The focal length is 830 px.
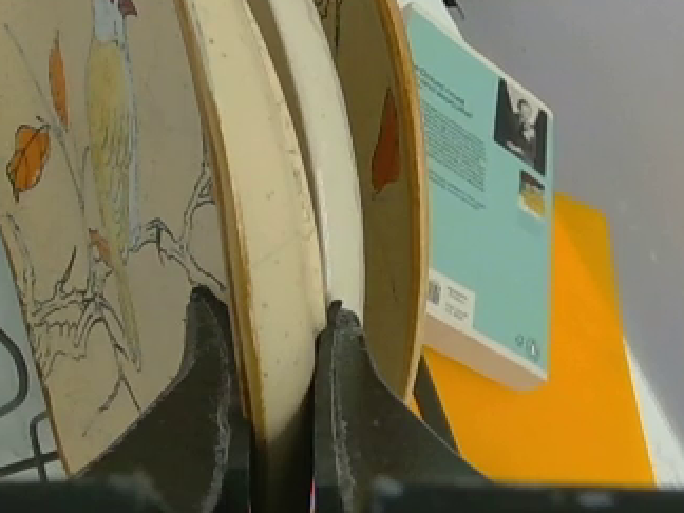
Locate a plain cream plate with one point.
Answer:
(298,106)

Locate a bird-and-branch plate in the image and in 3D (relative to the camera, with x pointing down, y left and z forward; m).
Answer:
(81,155), at (-0.024, 0.061, 0.188)

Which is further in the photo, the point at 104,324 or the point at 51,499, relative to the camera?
the point at 104,324

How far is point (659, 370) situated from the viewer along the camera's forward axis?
1.976ft

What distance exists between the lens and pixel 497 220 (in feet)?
1.521

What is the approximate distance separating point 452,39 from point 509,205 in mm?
112

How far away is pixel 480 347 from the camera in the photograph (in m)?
0.421

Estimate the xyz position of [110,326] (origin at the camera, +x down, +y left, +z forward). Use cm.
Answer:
(1.6, 5.5, 19.3)

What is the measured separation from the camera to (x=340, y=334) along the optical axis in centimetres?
12.3

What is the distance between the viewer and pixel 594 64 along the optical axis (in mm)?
569

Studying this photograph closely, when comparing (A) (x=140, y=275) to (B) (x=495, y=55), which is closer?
(A) (x=140, y=275)

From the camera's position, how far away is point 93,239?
0.631 feet

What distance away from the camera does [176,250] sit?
154 mm

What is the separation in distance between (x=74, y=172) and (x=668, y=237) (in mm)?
474

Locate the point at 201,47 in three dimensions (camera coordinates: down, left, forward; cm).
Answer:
(-2.6, 1.8, 10.1)

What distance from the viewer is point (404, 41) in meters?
0.183

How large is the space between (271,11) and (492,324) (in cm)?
32.0

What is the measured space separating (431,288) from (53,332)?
0.222m

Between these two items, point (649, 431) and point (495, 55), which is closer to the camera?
point (649, 431)
